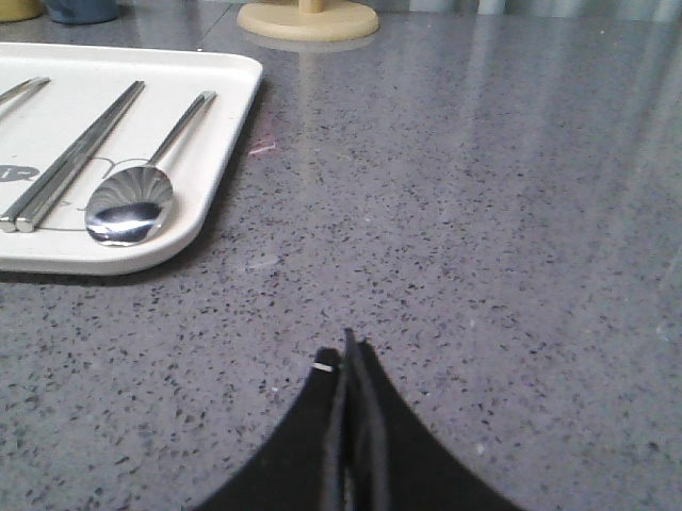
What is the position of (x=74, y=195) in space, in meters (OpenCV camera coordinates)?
(-0.130, -0.024, 0.260)

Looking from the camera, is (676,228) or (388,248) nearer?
(388,248)

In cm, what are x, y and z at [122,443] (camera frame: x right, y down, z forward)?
(-6.2, 5.8, 15.2)

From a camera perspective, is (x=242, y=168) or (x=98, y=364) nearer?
(x=98, y=364)

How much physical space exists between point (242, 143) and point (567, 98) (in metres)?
0.253

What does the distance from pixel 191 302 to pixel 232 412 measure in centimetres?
5.5

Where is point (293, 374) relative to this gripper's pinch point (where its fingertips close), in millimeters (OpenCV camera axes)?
(-18, 12, 59)

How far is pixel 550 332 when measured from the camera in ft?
0.643

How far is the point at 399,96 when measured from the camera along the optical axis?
395mm

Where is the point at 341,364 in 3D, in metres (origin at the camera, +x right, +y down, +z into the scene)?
(0.001, 0.024, 0.102)

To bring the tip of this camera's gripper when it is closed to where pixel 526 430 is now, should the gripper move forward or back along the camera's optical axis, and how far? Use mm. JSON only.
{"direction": "forward", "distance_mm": 45}

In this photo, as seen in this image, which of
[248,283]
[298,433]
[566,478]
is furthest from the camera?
[248,283]

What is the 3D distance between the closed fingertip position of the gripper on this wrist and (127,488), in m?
0.073

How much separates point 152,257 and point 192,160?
0.103m

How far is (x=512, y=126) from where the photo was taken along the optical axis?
1.164ft

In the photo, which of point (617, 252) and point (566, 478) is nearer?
point (566, 478)

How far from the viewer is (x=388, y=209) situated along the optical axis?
10.34 inches

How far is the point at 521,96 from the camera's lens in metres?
0.405

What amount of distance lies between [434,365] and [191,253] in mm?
113

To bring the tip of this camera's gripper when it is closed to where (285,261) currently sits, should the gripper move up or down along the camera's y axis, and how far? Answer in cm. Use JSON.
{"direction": "up", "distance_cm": 2.4}

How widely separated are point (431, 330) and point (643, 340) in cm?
7.8

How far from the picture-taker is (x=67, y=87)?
14.73 inches

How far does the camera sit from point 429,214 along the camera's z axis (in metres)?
0.260

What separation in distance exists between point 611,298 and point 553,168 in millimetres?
114

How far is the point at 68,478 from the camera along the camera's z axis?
0.143 metres

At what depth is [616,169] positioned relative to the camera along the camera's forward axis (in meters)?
0.307

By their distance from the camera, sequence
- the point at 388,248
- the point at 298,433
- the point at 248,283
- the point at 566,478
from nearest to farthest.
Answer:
1. the point at 298,433
2. the point at 566,478
3. the point at 248,283
4. the point at 388,248
